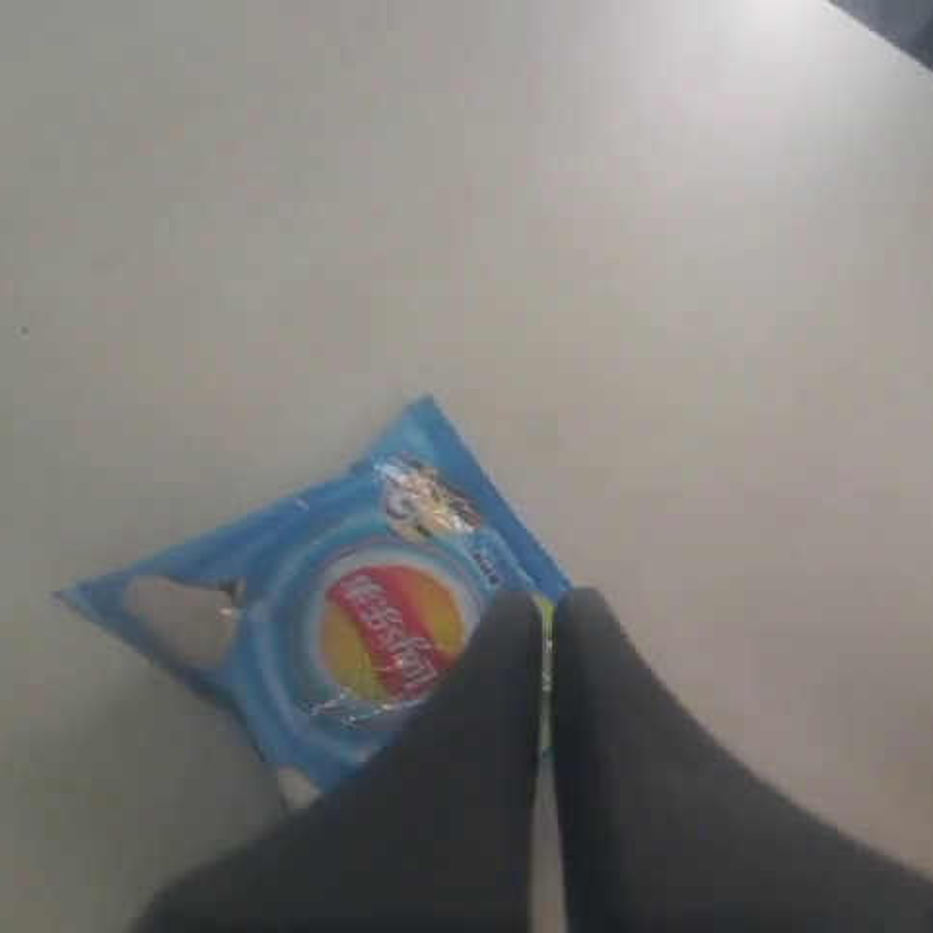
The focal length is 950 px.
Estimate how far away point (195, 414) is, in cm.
35.4
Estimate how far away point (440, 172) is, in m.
0.448
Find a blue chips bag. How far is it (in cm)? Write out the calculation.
Location: (321, 611)
Edge pixels: (199, 687), (483, 474)
Size in the image = √((483 − 199)² + (687 − 474)²) = 355 px
Physical size ≈ 11.5 cm
Depth = focal length × physical size / size in the image = 950 × 11.5 / 355 = 30.8 cm
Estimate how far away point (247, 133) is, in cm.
42.6
